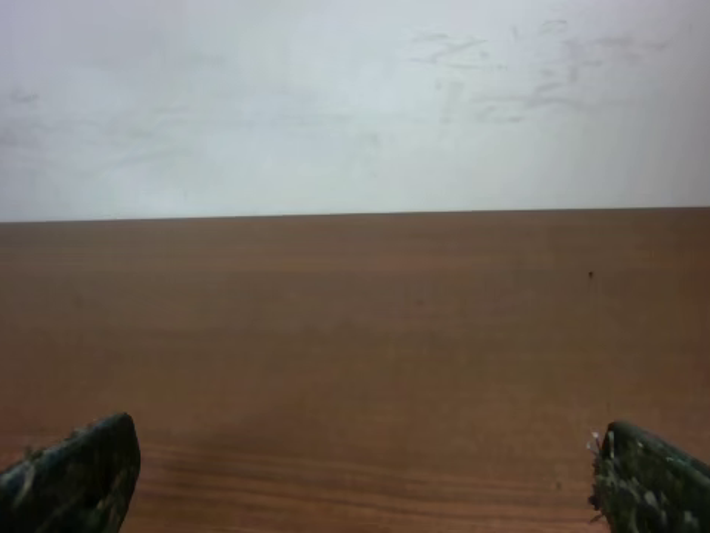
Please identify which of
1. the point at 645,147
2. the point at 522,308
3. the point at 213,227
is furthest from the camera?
the point at 213,227

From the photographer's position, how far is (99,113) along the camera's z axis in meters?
0.63

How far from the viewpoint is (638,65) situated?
1.655 ft

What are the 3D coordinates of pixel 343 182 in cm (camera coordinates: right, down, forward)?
(-1.4, -10.9, 62.6)

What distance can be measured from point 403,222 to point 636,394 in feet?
1.13

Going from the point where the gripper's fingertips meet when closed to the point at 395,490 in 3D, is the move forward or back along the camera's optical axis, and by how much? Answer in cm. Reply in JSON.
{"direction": "forward", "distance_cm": 18.3}

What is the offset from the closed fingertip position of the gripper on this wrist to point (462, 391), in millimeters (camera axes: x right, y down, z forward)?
(73, 55, 246)

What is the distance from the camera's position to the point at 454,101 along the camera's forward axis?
55.3cm

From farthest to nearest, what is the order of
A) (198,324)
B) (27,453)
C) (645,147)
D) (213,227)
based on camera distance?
(213,227) → (645,147) → (198,324) → (27,453)

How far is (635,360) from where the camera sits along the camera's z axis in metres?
0.35

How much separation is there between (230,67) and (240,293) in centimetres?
28.0

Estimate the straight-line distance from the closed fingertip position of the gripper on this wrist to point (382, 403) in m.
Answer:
0.25

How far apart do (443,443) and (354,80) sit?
42.1 cm

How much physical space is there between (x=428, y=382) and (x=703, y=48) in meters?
0.46

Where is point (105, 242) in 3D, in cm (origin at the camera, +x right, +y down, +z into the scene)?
(-32.7, -3.2, 64.1)

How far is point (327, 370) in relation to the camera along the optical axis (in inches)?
14.76

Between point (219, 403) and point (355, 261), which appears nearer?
point (219, 403)

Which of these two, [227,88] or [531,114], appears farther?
[227,88]

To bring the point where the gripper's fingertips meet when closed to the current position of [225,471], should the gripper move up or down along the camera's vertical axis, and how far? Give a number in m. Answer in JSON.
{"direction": "down", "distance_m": 0.093}

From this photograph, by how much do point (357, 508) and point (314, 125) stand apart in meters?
0.45

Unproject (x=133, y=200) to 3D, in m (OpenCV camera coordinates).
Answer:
(-0.312, -0.093, 0.689)

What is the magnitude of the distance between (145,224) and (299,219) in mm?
222

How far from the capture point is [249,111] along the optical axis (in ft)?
1.96

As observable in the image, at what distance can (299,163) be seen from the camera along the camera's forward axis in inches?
24.52

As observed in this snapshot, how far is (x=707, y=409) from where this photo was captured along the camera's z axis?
303 millimetres

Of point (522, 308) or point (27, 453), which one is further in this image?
point (522, 308)

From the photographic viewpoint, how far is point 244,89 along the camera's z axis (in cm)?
58.5
